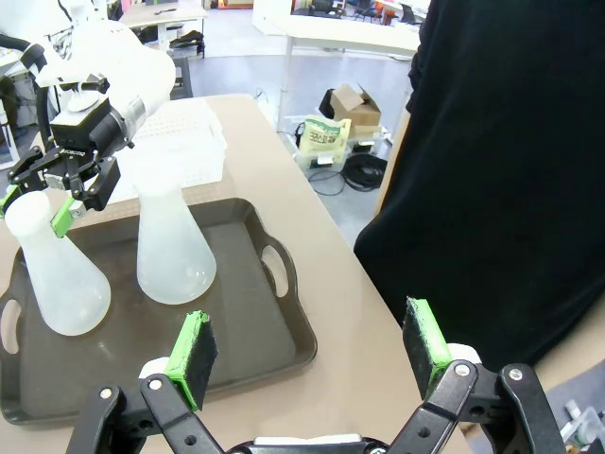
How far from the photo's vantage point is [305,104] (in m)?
3.05

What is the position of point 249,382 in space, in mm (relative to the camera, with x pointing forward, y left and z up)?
(343, 59, -158)

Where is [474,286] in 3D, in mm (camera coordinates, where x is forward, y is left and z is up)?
(346, -189, -56)

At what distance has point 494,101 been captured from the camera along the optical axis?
27.3 centimetres

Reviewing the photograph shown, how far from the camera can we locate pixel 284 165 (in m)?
0.65

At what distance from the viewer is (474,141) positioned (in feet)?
1.00

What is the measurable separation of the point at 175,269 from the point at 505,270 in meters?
0.36

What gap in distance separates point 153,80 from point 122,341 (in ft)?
1.12

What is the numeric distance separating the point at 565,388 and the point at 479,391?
183.4 cm

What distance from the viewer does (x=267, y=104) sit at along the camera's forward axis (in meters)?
2.85

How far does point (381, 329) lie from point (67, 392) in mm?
393

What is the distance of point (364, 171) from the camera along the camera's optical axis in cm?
211.0

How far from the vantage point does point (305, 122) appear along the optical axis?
185.8 cm

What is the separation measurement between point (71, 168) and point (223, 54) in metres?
4.22

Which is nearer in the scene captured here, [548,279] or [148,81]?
[548,279]

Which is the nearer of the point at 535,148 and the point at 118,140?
the point at 535,148

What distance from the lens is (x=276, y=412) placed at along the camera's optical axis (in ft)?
1.09

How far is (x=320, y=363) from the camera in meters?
0.38

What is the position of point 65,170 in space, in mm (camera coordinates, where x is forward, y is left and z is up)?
(309, 260, 71)

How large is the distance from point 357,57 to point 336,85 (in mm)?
1598

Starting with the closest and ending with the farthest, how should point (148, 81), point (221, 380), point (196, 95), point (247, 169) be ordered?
point (221, 380) < point (148, 81) < point (247, 169) < point (196, 95)

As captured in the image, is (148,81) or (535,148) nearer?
(535,148)

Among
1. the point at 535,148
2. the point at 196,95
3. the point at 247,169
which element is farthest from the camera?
the point at 196,95
